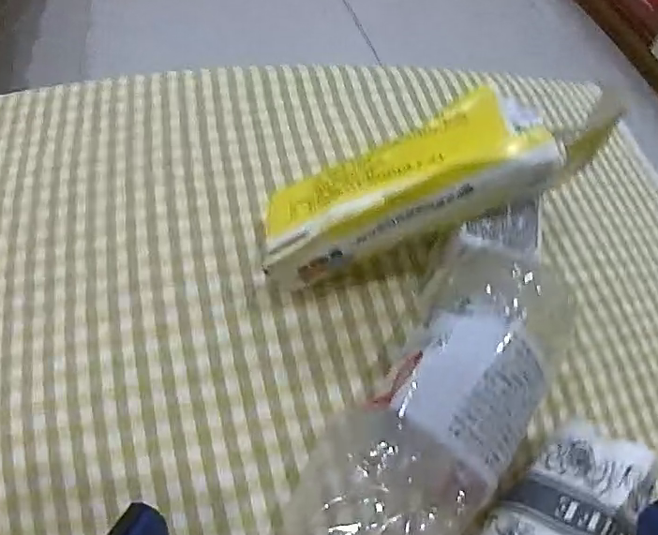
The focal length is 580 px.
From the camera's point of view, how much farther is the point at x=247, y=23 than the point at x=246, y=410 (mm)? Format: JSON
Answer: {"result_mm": 938}
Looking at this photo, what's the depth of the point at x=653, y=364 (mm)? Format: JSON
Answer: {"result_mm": 241}
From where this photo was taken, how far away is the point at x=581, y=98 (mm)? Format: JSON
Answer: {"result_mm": 362}
